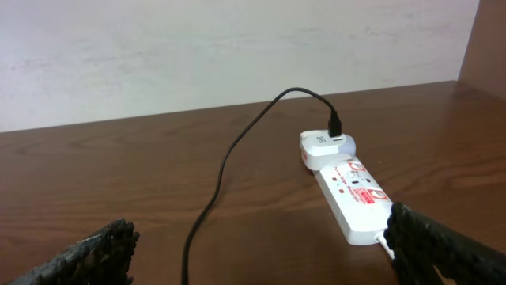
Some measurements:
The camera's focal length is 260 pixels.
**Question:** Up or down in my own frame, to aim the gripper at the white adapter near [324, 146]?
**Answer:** down

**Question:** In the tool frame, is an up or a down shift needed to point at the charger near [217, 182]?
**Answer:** down

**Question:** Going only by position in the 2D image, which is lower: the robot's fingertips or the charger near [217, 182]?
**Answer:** the robot's fingertips

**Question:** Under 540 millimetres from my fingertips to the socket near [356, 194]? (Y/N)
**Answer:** Y

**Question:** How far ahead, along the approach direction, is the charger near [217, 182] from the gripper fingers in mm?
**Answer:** 237

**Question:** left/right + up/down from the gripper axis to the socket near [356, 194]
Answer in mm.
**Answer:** right by 121; down by 107

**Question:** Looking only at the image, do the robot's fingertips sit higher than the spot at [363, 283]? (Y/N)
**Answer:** Y

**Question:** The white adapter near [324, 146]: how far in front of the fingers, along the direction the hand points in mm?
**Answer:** 230

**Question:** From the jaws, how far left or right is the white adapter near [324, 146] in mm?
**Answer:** right by 95

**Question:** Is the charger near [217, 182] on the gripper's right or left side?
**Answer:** left

